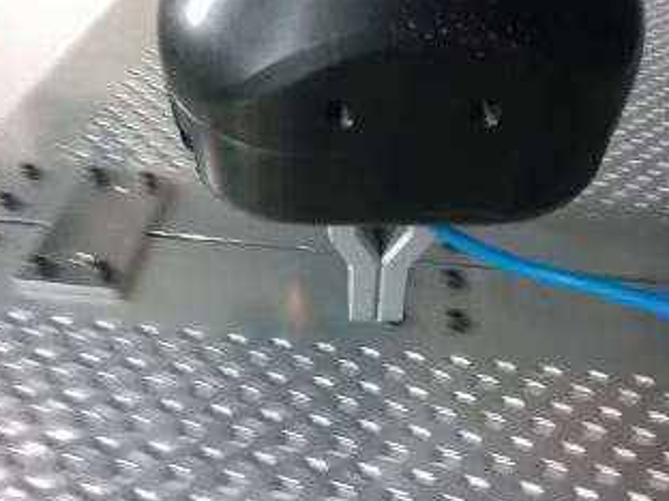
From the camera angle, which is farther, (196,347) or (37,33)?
(37,33)

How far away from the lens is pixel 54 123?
0.431 metres

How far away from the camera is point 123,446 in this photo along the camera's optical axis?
0.246m

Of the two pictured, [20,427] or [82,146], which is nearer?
[20,427]

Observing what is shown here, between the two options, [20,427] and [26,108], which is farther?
[26,108]

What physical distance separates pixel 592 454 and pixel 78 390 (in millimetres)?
208

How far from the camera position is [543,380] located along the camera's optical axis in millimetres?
283

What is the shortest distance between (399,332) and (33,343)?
163mm

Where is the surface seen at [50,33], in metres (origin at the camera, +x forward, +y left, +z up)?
(1.521, 0.655, 0.501)

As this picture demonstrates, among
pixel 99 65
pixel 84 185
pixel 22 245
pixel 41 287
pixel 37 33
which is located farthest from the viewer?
pixel 37 33

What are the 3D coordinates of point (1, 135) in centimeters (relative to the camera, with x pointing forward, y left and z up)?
(41.6, 21.1, 7.3)

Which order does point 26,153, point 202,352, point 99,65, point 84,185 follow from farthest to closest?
point 99,65
point 26,153
point 84,185
point 202,352

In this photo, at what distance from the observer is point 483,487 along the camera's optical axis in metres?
0.242

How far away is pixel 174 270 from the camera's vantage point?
325 millimetres

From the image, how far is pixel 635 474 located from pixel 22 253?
29.7 cm

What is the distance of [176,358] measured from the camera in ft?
0.921

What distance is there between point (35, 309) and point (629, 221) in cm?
32.1

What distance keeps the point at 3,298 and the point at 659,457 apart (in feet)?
0.960

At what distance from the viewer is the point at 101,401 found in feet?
0.858

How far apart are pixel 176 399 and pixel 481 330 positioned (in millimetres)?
141

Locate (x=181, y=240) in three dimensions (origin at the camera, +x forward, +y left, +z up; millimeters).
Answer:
(344, 81, 5)

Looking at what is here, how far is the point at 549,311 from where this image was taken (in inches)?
12.48

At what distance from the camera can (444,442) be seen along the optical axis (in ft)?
0.838
